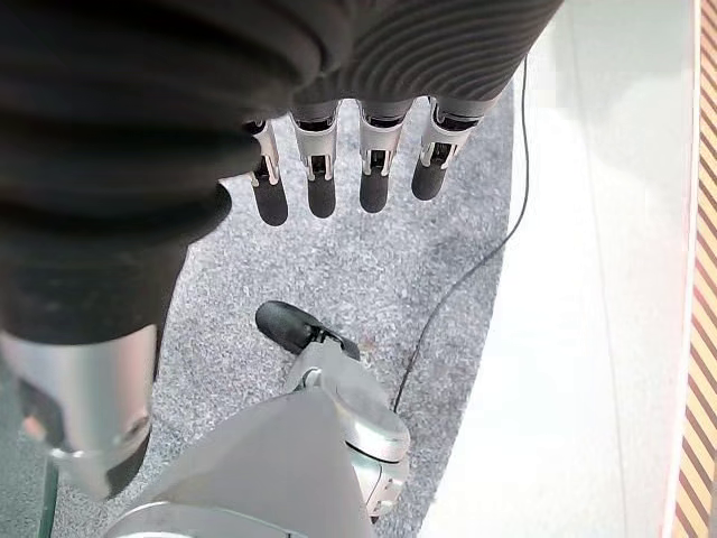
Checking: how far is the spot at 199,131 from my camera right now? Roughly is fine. approximately 0.05 m
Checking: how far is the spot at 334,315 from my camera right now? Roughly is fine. approximately 0.63 m
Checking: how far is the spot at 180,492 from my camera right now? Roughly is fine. approximately 0.10 m
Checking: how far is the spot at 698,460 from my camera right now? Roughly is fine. approximately 0.65 m
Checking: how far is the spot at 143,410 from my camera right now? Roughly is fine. approximately 0.07 m
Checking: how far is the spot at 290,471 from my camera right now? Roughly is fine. approximately 0.13 m
